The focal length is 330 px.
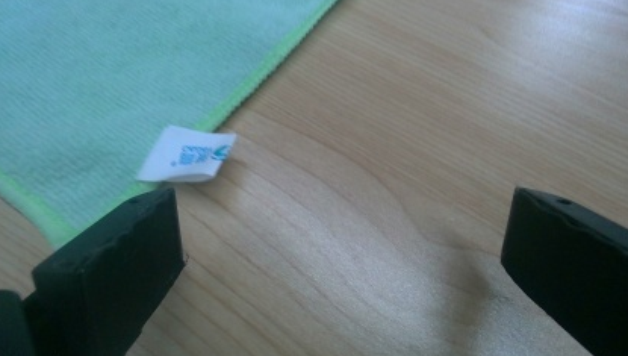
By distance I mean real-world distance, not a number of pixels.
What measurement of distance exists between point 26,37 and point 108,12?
0.124 feet

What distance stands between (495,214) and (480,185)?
1.1 cm

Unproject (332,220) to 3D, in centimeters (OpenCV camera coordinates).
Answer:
(0.6, 1.5, 11.3)

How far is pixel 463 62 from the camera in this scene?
14.8 centimetres

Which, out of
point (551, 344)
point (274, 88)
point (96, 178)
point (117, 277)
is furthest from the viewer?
point (274, 88)

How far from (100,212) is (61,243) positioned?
0.015 metres

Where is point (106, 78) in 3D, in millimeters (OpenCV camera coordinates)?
(-91, -44, 142)

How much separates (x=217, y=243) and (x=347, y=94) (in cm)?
7.9

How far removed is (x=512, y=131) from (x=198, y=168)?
121mm

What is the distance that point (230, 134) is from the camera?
0.130 m

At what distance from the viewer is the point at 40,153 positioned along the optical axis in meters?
0.124

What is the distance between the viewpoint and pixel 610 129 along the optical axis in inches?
5.18

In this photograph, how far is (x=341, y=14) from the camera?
163 mm

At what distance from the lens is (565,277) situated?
0.068 meters

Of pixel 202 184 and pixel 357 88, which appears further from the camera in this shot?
pixel 357 88

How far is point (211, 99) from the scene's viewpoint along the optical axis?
0.449 feet

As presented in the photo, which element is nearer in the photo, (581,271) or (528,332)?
(581,271)

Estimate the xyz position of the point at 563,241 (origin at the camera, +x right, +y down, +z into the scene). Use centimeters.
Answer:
(5.2, 1.3, 6.8)

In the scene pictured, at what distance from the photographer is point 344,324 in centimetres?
9.8

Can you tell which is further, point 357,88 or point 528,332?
point 357,88

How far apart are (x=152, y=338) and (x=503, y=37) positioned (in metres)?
0.189

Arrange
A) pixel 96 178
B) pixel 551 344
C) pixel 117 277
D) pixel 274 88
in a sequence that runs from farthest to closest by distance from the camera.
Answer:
1. pixel 274 88
2. pixel 96 178
3. pixel 551 344
4. pixel 117 277

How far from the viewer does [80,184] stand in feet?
0.390
